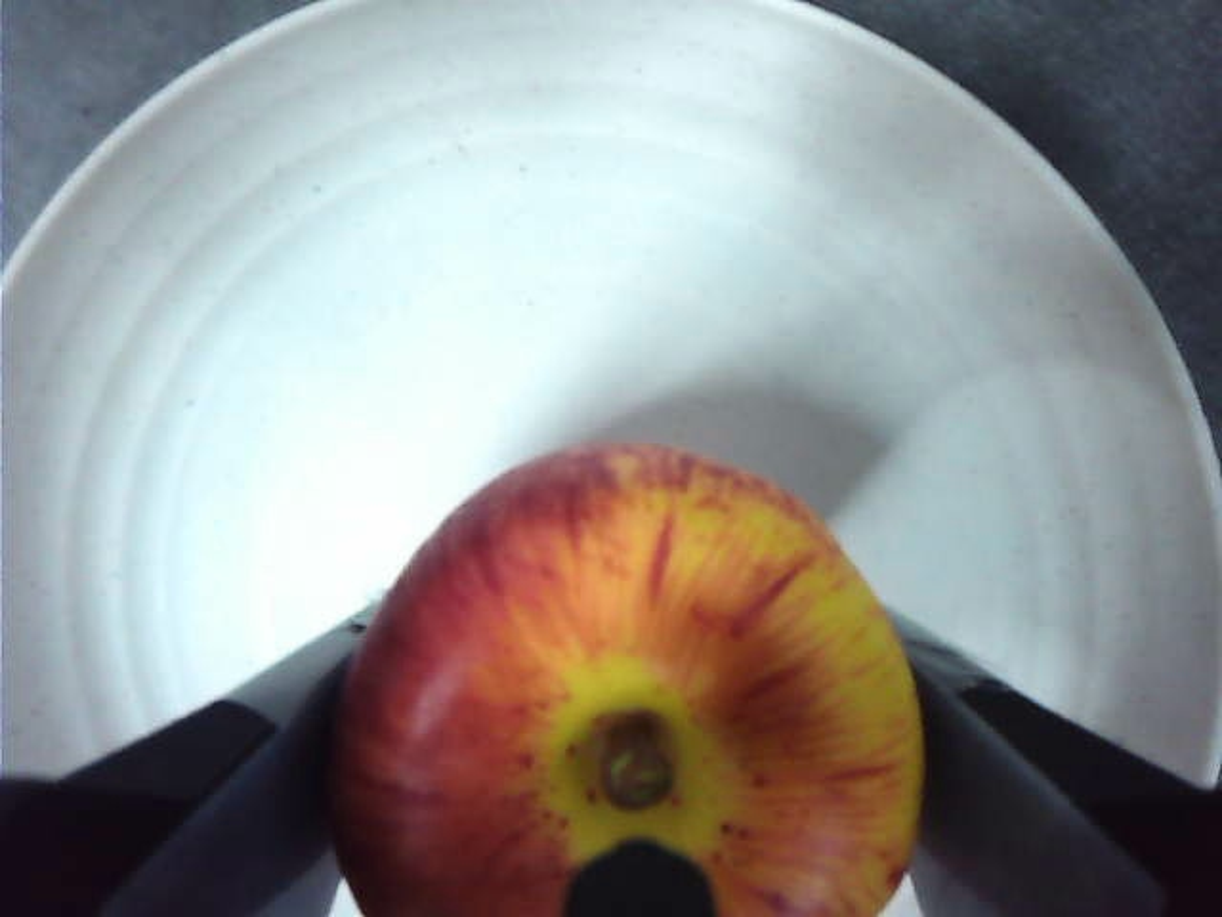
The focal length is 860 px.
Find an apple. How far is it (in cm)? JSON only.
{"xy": [634, 648], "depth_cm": 8.3}
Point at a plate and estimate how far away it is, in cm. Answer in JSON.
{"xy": [413, 247], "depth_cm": 14.1}
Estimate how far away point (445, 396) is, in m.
0.146
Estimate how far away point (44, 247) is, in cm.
12.6
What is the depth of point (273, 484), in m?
0.147
